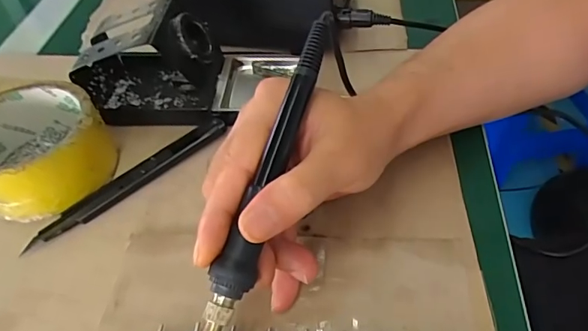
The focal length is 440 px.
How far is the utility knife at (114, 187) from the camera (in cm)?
30.6
